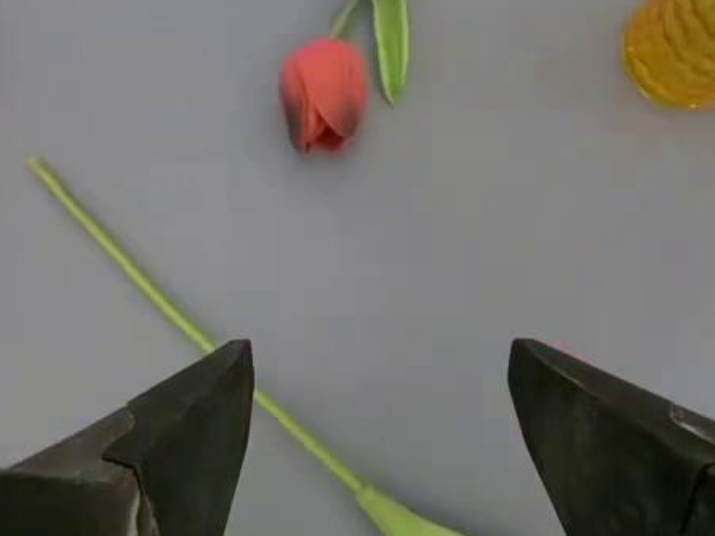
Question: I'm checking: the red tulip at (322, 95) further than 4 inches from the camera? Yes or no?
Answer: yes

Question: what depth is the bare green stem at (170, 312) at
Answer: 8.6 inches

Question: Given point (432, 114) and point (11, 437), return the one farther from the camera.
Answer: point (432, 114)

